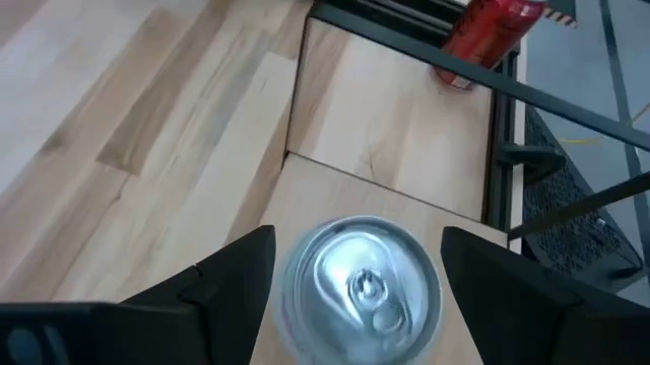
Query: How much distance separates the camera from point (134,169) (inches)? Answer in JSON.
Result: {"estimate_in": 11.3}
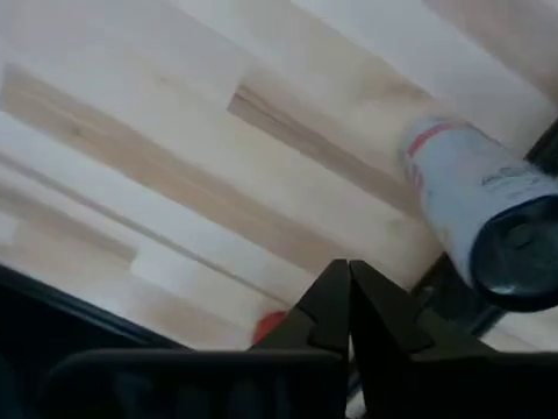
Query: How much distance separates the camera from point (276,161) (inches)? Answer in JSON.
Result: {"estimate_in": 11.6}
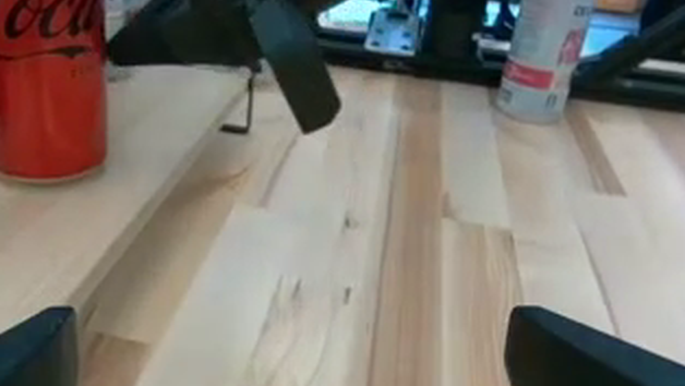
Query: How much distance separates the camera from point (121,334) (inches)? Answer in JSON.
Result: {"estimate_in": 12.7}
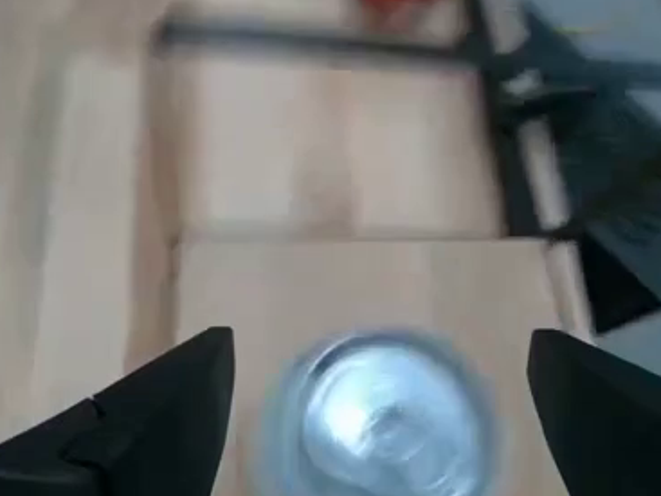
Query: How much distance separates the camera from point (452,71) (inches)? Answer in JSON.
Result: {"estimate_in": 16.2}
